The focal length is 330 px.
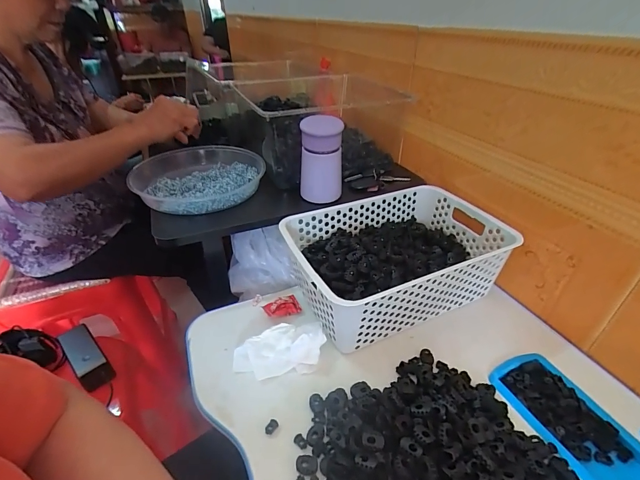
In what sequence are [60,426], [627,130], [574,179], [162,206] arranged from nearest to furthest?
[60,426], [627,130], [574,179], [162,206]

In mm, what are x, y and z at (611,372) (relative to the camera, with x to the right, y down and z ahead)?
(375, 170, 431)

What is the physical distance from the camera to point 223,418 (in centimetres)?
38.4

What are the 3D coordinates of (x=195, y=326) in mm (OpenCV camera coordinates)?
(-185, 128, 498)

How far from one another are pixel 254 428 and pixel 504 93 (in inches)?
21.70

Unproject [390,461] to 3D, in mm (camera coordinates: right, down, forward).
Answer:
(67, 210, 318)

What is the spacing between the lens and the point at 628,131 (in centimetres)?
36.1

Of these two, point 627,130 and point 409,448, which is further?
point 627,130

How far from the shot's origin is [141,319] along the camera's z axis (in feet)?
3.19

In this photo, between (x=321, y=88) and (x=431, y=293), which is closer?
(x=431, y=293)

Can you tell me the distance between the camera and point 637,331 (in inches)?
15.63

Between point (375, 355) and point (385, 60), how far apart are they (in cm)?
69.8

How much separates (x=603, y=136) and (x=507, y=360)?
293 millimetres

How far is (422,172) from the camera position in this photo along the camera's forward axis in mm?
720

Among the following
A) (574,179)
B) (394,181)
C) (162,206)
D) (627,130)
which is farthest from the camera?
(394,181)

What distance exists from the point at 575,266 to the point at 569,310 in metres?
0.07

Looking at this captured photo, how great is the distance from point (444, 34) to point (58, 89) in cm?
91.5

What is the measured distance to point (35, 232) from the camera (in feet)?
2.44

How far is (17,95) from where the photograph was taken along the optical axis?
0.66m

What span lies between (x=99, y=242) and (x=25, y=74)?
0.40 meters

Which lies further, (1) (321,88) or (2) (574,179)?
(1) (321,88)

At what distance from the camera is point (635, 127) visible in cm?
35.7

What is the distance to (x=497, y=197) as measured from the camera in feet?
1.77
